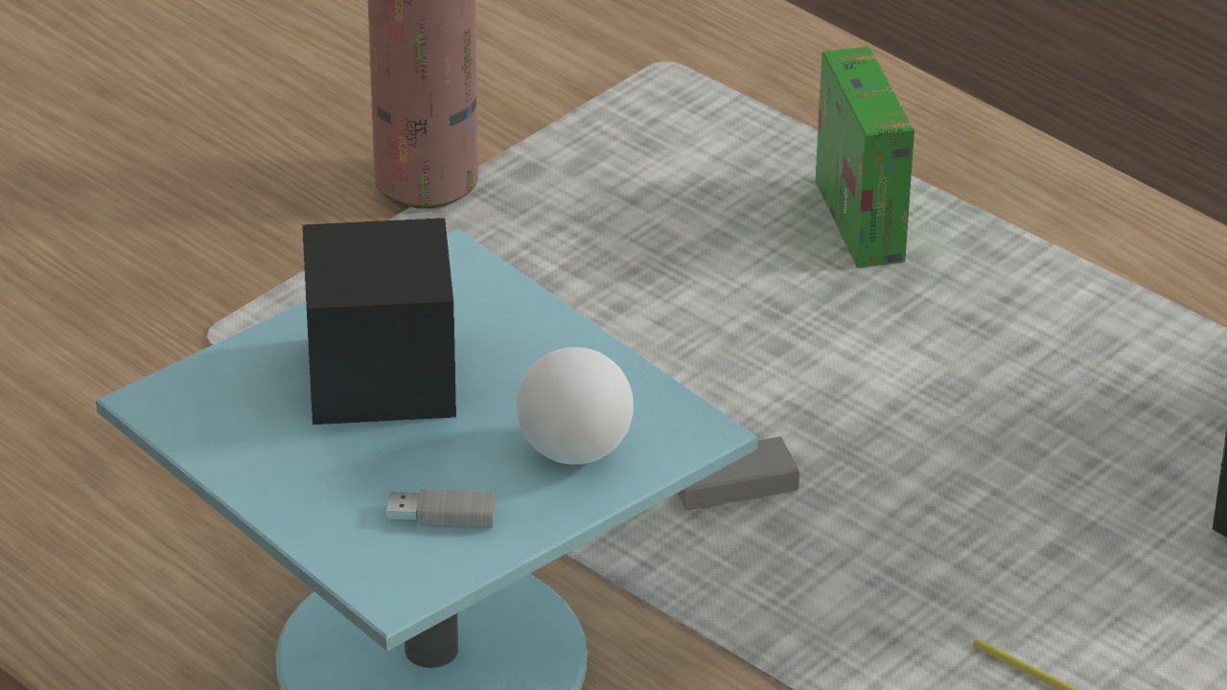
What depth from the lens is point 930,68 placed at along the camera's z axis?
328.3cm

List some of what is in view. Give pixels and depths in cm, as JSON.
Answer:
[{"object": "cube", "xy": [380, 321], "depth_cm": 144.1}, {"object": "ball", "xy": [574, 405], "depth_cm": 141.8}]

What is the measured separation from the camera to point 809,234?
5.944ft

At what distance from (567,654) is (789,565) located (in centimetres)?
11.9

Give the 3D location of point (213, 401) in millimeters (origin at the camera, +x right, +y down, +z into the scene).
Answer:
(-164, 23, 1481)

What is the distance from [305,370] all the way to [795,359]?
1.033 feet

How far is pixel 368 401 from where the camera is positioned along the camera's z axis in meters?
1.46

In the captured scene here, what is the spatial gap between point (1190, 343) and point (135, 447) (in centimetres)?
50.7

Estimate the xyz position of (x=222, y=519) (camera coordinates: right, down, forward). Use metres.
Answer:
(-0.177, 0.079, 1.631)

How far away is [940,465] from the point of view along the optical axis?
1664 mm

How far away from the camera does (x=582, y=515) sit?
1.42m

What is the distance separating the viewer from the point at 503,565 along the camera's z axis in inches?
55.06

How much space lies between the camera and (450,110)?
5.878 feet

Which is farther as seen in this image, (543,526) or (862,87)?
(862,87)

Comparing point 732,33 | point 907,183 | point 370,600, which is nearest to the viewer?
point 370,600

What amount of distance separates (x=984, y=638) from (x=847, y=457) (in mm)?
136

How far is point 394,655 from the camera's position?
154.6 cm
